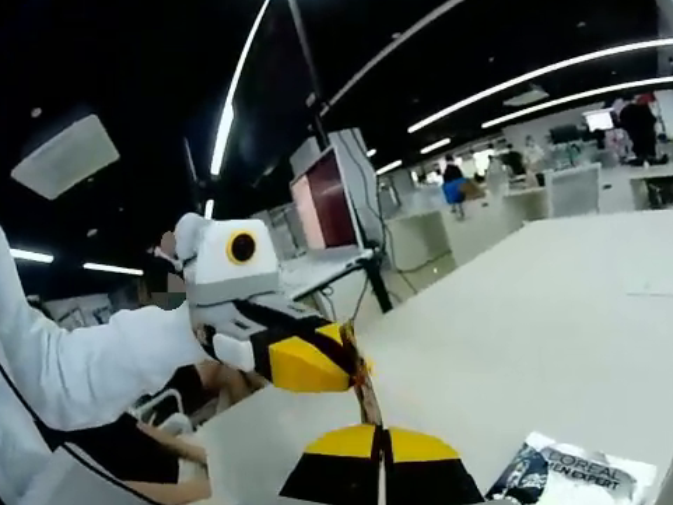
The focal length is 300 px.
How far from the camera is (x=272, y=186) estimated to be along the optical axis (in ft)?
15.588

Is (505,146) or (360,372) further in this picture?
(505,146)

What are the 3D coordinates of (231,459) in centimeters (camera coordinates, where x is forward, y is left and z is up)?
(29.9, 15.0, -26.0)

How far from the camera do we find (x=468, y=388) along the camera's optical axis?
0.908 feet

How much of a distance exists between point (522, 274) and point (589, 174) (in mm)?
1453

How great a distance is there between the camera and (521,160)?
367.2 centimetres

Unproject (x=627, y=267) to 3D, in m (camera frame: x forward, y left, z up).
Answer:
(0.327, -0.500, -0.007)

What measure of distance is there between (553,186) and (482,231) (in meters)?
1.319

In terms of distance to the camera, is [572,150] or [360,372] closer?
[360,372]

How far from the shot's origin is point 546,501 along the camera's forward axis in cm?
10.3

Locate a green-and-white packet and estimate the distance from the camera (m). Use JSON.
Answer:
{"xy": [572, 490], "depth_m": 0.097}

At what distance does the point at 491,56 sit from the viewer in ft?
10.340

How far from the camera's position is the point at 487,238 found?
2558mm

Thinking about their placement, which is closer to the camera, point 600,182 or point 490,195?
point 600,182

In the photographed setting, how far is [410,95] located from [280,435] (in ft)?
15.920

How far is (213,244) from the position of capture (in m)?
0.215

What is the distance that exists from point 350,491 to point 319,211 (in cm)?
72.6

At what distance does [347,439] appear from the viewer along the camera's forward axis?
84mm
